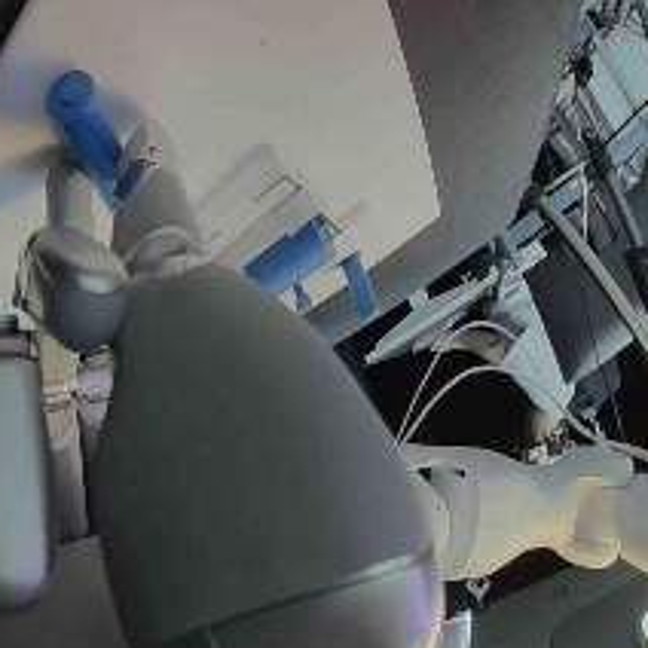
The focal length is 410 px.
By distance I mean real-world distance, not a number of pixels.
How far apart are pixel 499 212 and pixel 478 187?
0.20 metres

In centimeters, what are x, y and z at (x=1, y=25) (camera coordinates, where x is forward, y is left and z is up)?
(6.6, 7.1, 5.9)

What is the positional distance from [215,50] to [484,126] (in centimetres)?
24.7

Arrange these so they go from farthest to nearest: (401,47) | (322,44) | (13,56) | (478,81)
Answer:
1. (478,81)
2. (401,47)
3. (322,44)
4. (13,56)

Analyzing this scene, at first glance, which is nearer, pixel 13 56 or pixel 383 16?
pixel 13 56

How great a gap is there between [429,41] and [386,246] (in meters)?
0.22

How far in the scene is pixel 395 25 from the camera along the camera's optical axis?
0.500 feet

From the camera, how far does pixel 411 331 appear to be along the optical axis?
1800 millimetres

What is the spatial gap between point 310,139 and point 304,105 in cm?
2.2

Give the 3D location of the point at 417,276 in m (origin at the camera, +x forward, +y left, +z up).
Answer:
(0.646, -0.144, 0.055)

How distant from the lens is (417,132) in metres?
0.24

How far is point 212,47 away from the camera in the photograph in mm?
109

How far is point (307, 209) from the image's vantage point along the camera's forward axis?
7.62 inches

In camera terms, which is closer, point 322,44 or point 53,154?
point 53,154

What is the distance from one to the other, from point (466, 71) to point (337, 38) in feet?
0.37

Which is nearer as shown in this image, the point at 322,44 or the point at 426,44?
the point at 322,44

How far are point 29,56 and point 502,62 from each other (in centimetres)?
25.6

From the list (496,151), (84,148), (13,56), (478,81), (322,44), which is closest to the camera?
(13,56)

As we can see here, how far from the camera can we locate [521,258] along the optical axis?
4.360 feet

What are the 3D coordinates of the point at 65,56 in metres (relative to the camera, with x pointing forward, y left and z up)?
(0.081, 0.062, 0.056)

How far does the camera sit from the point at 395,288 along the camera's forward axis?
62.7 cm

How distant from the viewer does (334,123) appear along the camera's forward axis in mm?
181

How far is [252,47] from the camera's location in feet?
0.39
